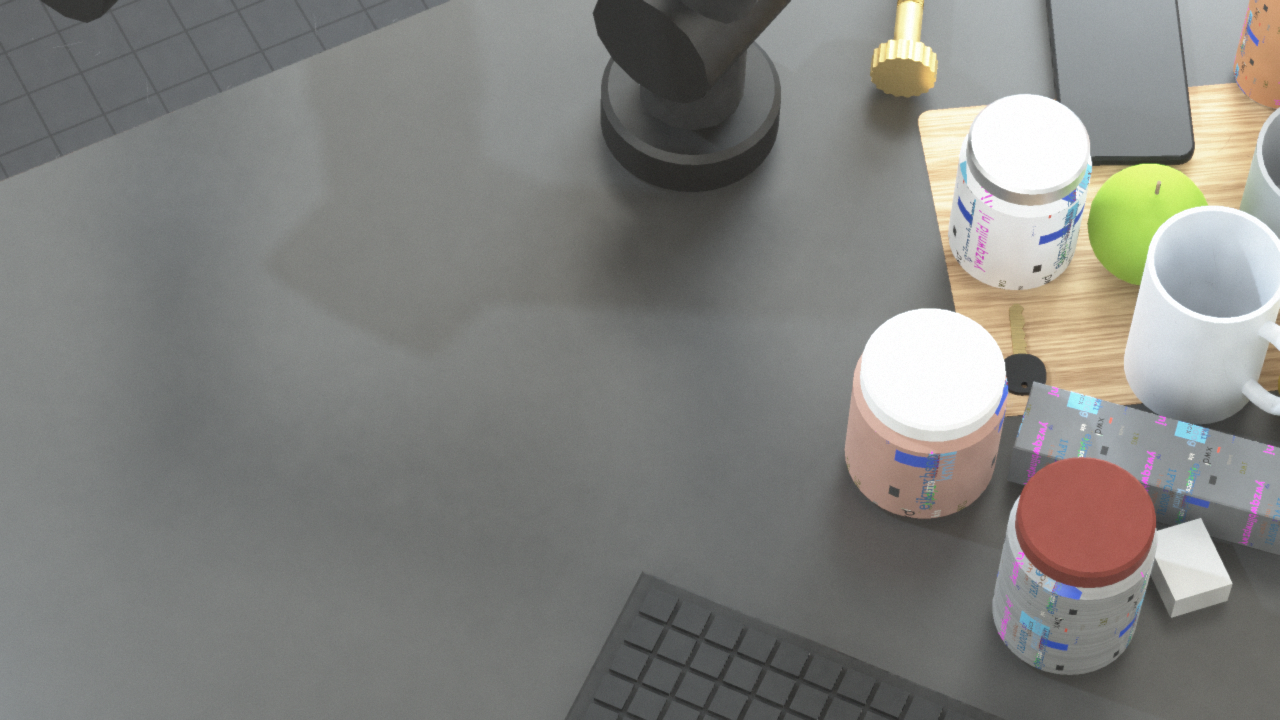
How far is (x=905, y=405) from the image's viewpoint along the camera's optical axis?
2.047 metres

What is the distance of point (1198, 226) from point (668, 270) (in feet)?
0.987

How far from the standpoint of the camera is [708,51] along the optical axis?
6.945 feet

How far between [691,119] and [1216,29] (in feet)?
1.089

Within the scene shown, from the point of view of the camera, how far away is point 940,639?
208.0cm

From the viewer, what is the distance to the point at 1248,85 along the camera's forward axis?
89.06 inches

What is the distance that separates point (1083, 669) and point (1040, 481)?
0.117m

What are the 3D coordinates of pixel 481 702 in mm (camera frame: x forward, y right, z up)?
(2055, -84, -181)

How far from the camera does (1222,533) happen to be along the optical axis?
83.09 inches

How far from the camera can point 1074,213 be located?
2149mm

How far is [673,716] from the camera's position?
2.033m

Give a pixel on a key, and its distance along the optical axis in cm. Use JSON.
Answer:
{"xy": [1021, 361], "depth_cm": 217.0}

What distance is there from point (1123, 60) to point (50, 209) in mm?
628

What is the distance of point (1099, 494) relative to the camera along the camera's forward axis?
6.576ft

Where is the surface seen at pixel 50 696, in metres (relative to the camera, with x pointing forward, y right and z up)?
(2.051, -0.311, -0.177)

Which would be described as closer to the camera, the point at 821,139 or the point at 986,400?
the point at 986,400

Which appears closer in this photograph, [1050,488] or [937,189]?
[1050,488]

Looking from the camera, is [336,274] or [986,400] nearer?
[986,400]
